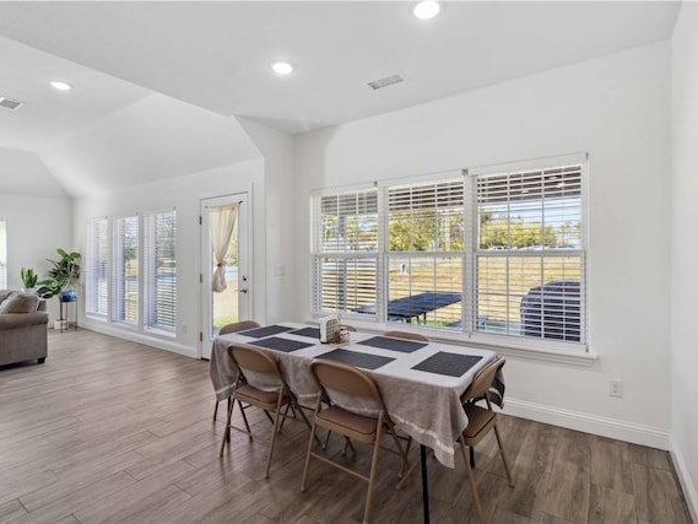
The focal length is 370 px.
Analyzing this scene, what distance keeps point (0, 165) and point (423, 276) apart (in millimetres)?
7279

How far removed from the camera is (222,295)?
194 inches

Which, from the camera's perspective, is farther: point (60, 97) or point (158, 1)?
point (60, 97)

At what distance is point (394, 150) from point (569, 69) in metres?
1.62

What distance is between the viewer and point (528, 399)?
323cm

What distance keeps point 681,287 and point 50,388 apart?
5.69m

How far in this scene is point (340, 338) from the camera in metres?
2.81

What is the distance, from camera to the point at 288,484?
7.51ft

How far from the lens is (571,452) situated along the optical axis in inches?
106

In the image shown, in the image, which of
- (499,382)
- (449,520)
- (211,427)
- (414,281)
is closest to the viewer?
(449,520)

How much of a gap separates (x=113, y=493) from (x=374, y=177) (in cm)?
342

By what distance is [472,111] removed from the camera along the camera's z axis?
3.45m

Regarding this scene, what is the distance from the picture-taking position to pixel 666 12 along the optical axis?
236 centimetres

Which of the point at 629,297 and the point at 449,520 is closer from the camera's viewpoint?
the point at 449,520

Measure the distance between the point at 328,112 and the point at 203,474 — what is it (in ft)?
11.2

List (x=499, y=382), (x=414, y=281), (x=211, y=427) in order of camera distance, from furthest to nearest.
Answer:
(x=414, y=281)
(x=211, y=427)
(x=499, y=382)

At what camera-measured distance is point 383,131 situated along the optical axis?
13.0 ft

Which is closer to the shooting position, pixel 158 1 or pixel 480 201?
pixel 158 1

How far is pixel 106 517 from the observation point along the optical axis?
198cm

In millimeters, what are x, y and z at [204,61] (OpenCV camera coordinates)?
(-1110, -1530, 2794)

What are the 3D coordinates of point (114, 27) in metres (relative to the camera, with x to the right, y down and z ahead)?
(-1.49, -1.49, 2.30)

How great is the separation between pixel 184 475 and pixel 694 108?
3711 mm

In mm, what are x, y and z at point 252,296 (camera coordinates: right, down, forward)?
(-1201, 424, 4525)
